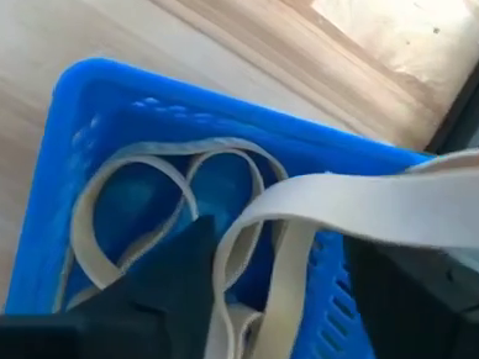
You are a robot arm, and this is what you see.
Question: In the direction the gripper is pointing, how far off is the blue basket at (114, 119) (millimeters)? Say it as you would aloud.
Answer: thirty-one millimetres

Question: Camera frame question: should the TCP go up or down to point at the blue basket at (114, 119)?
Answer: up

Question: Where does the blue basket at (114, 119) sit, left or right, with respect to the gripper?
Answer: left

